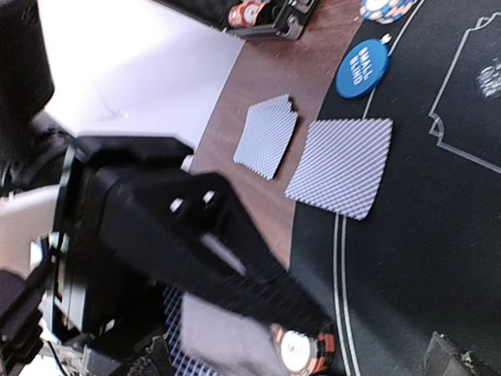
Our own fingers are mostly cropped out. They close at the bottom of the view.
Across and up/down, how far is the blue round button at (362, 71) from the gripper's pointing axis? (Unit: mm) right by 46 mm, up by 73 mm
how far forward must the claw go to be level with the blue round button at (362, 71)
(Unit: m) approximately 0.173 m
